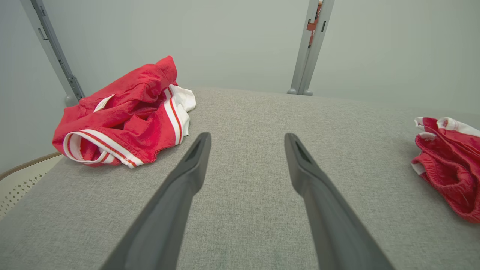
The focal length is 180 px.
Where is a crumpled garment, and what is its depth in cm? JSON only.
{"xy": [127, 116], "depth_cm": 25.3}
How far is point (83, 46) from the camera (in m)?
0.707
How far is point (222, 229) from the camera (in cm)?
18.3
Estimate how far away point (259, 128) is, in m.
0.310
